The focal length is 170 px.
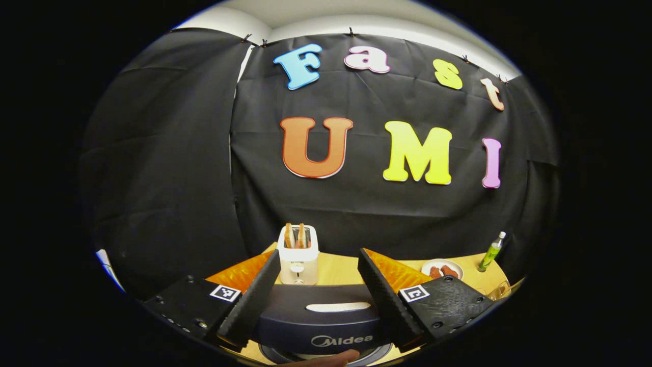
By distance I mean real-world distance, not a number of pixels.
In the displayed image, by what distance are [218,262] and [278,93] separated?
1060 mm

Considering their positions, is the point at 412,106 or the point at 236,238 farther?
the point at 236,238

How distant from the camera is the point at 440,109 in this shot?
56.6 cm

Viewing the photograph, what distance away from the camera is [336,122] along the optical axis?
0.67 metres

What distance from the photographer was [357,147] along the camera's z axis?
0.67 m

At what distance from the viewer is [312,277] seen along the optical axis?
16.90 inches

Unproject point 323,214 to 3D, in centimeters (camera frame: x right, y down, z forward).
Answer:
(-0.6, 14.9, 71.2)

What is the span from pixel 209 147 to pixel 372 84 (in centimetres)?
82.4

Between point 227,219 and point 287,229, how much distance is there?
1.418ft

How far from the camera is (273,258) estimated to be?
0.403 feet

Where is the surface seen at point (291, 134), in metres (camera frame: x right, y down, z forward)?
(-0.148, -0.255, 0.690)

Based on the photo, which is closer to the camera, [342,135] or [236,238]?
[342,135]

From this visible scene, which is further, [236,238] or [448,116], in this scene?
[236,238]

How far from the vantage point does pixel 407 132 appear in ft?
2.06

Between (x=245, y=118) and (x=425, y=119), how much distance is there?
0.87 m

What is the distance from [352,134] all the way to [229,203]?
0.69 m

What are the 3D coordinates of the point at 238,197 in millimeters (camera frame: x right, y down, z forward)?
(-443, 74, 749)

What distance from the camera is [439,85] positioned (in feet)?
1.72

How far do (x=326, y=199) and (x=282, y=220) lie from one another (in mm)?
239

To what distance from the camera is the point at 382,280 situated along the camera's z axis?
8.3 centimetres

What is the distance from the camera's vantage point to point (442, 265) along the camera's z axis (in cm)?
46.6
